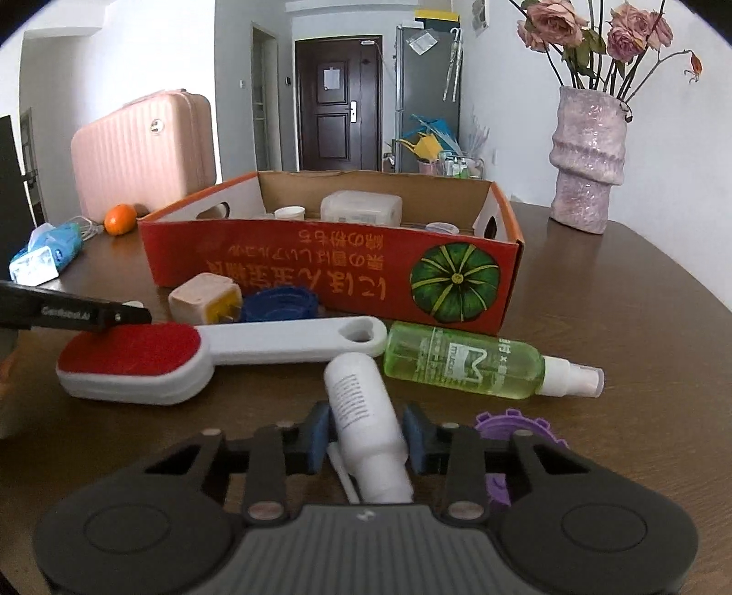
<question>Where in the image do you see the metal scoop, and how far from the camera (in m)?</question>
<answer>I don't see a metal scoop.</answer>
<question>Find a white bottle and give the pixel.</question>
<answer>(358, 398)</answer>
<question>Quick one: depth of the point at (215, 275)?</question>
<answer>0.239m</answer>
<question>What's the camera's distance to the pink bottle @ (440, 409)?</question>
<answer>I can't tell, because I don't see any pink bottle.</answer>
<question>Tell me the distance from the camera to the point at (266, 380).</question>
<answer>0.195m</answer>
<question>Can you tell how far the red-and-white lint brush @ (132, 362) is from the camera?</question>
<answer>0.164m</answer>
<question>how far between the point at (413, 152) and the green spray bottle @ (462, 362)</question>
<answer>2.802m</answer>
